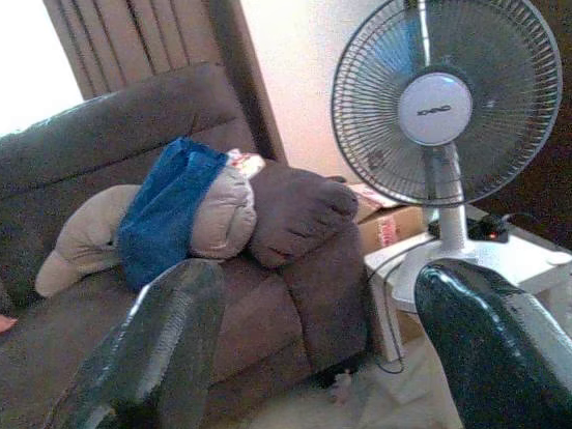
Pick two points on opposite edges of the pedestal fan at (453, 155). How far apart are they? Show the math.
True size ≈ 30.6 cm
Endpoints: (343, 155), (534, 155)
Size in pixels = 534 - 343 = 191 px
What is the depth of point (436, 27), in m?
0.663
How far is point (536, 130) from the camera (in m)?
0.631
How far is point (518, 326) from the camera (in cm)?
6.7
